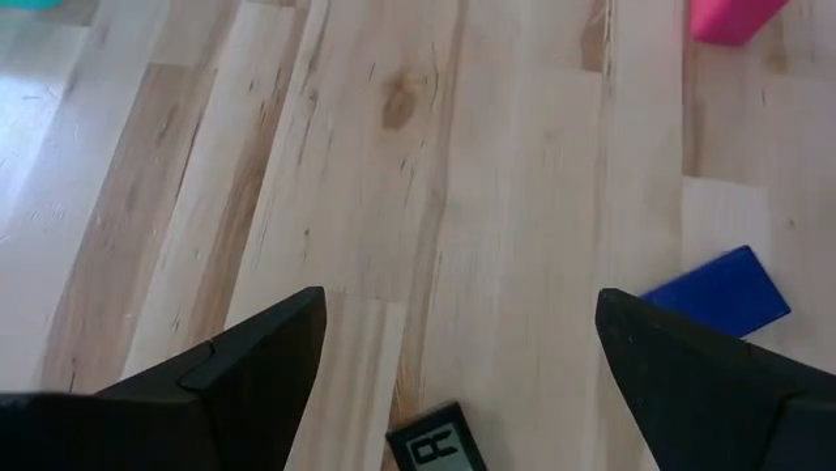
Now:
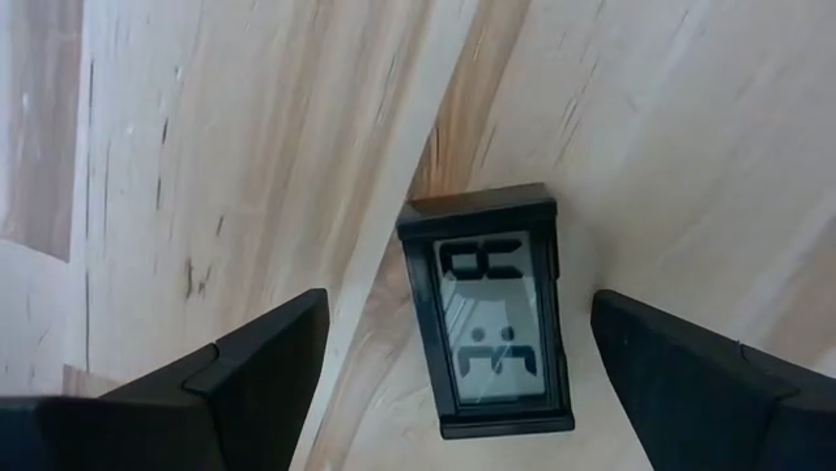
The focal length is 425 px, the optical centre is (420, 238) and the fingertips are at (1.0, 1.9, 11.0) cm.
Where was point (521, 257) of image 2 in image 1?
[453, 439]
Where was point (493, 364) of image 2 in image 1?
out of view
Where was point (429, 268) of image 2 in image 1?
[407, 459]
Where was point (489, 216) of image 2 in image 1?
[430, 418]
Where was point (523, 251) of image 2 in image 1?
[453, 435]
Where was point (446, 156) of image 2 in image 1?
[404, 397]
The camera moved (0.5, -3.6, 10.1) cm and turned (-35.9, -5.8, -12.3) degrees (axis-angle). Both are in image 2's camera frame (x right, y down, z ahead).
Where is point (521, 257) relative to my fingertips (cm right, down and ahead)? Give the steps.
Match in image 1: (453, 439)
Lens distortion: small
Without the rotation = (453, 439) rotated by (35.9, 5.8, 12.3) degrees = (481, 168)
Shift in y = 168 − 257 = -89 px
Pixels from centre = 168 − 238 = -70 px
Depth = (focal length × move down − pixels from centre × move ahead) / shift = (425 × (-3.6) − (-70) × 10.1) / (-89) = (-1530 − (-707)) / (-89) = -823 / (-89) = 9.2 cm
Right of the camera = (x − centre x) × depth / focal length = (521 − 420) × 9.2 / 425 = 2.2 cm
Down from the camera = (y − centre y) × depth / focal length = (257 − 238) × 9.2 / 425 = 0.4 cm
From the fingertips = (right, down, depth) − fingertips = (2.2, 0.4, 9.2) − (1.0, 1.9, 11.0) = (1.2, -1.5, -1.8) cm
Would closing now pinch that exact spot? no
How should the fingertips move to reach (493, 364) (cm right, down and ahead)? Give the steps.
Match in image 1: out of view, so can't triangulate
Depth ≈ 10.4 cm
Right of the camera = (x − centre x) × depth / focal length = (493 − 420) × 10.4 / 425 = 1.8 cm
Down from the camera = (y − centre y) × depth / focal length = (364 − 238) × 10.4 / 425 = 3.1 cm
From the fingertips = (right, down, depth) − fingertips = (1.8, 3.1, 10.4) − (1.0, 1.9, 11.0) = (0.8, 1.2, -0.6) cm
Would closing now pinch that exact spot? yes
